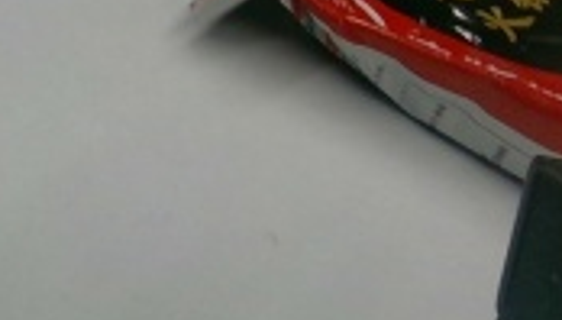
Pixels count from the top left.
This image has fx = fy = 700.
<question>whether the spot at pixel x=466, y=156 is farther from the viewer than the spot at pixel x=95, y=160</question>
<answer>yes</answer>
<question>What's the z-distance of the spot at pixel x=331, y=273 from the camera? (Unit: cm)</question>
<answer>about 18.9 centimeters</answer>
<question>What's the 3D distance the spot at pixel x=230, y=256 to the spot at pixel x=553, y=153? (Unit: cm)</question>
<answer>about 10.0 centimeters</answer>
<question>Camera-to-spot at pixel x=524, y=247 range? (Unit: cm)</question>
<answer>about 9.3 centimeters</answer>
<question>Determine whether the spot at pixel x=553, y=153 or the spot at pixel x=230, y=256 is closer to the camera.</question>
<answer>the spot at pixel x=230, y=256</answer>
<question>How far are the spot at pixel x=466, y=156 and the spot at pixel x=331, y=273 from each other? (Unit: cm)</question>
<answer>about 7.1 centimeters</answer>
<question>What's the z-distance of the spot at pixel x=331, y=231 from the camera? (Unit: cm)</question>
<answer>about 20.0 centimeters</answer>
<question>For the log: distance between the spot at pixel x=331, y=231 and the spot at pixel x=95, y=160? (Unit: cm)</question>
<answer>about 7.0 centimeters</answer>
